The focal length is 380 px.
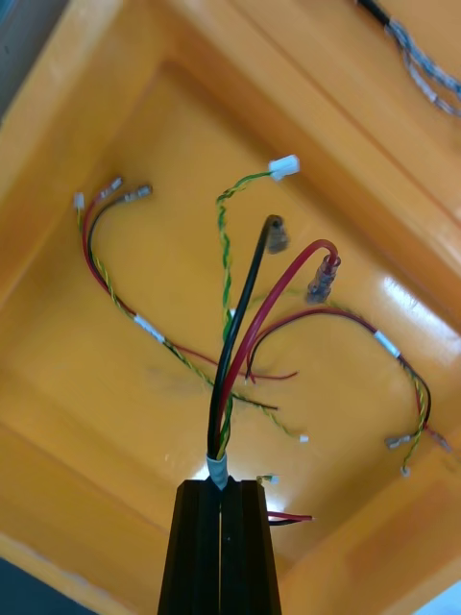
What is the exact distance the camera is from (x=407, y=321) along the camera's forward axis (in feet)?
0.80

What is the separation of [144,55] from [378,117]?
130 millimetres

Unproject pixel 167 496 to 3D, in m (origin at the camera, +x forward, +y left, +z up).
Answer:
(0.290, 0.042, -0.145)

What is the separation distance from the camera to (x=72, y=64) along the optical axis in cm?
15.0

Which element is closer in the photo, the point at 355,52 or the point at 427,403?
the point at 355,52

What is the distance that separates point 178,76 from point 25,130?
9.2 centimetres

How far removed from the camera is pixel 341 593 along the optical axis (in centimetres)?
26.2

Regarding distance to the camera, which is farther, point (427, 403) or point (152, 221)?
point (427, 403)

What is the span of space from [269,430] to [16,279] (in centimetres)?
19.9

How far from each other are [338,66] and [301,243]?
0.318ft

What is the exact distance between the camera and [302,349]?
0.824ft

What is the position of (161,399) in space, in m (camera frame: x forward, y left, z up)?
(0.265, 0.042, -0.064)

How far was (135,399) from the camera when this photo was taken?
265mm

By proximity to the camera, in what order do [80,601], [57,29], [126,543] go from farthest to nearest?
1. [126,543]
2. [80,601]
3. [57,29]

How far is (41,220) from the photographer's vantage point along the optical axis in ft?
0.73

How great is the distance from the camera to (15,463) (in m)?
0.26

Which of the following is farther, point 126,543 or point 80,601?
point 126,543

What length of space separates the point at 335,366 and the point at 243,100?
0.560ft

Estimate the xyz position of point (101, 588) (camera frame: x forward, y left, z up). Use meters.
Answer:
(0.239, 0.077, -0.179)

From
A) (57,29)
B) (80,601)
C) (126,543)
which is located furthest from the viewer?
(126,543)

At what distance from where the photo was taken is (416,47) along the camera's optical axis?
7.63 inches

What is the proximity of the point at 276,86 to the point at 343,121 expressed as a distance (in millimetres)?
31

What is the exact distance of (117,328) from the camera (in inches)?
9.85
